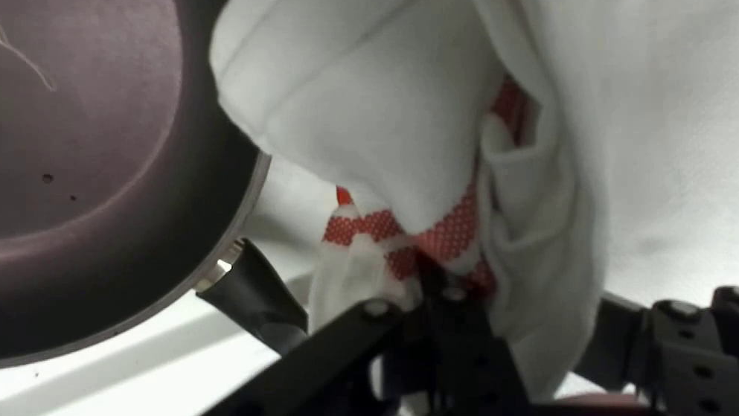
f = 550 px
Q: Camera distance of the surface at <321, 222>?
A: 339 millimeters
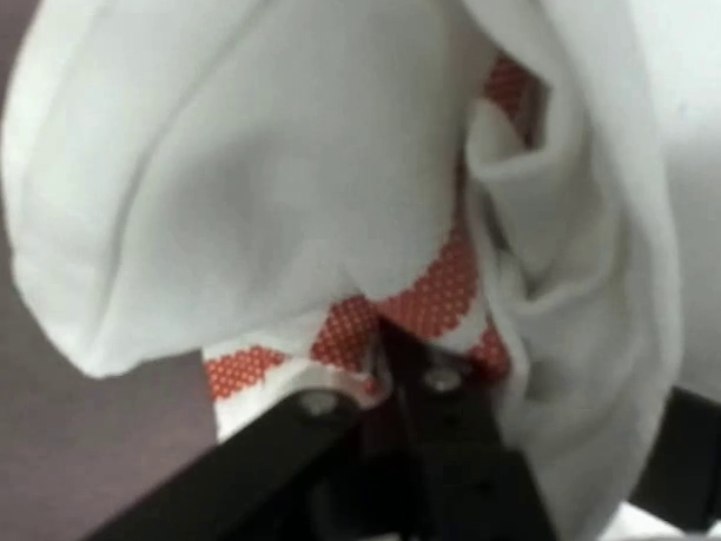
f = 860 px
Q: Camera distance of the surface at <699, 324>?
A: 154 millimeters
